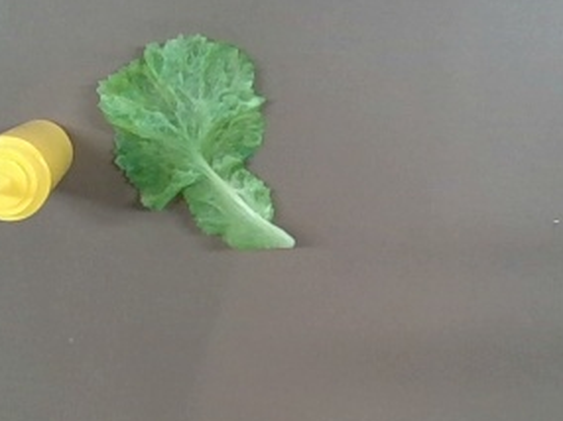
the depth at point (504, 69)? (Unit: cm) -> 58.0
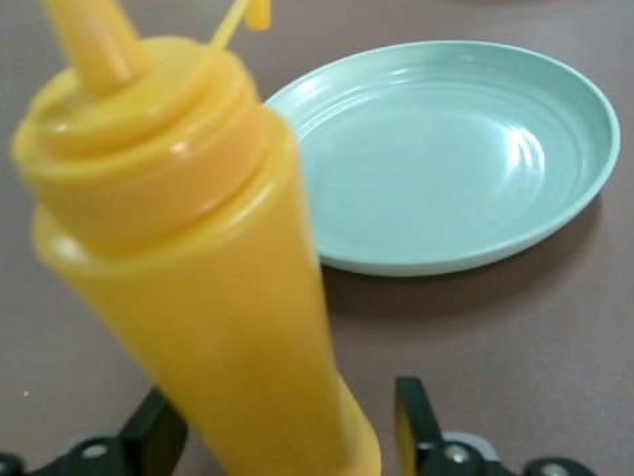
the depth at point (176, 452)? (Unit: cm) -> 15.1
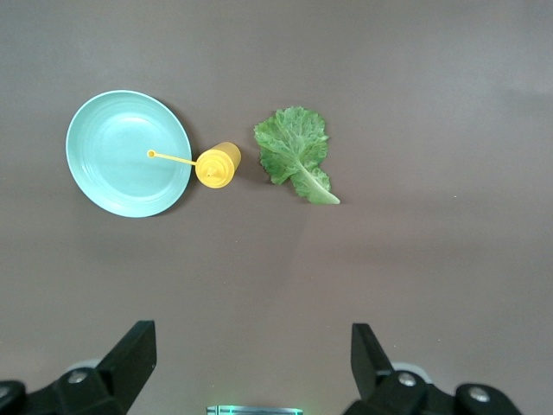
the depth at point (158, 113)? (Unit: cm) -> 51.6
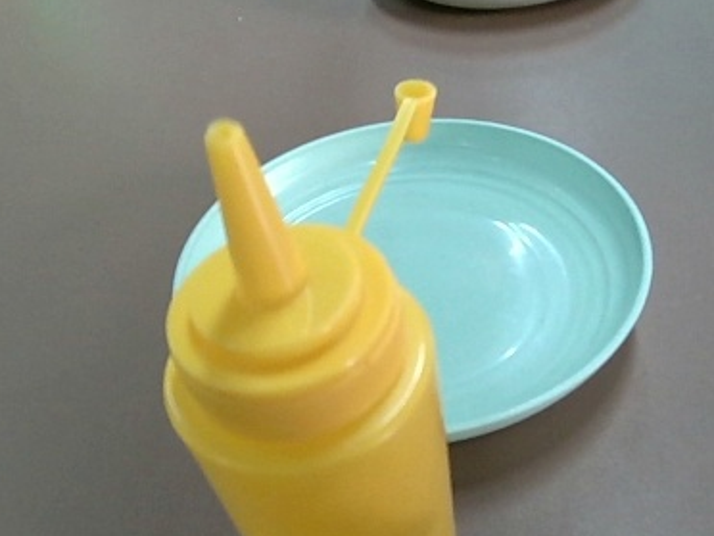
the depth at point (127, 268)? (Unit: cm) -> 37.3
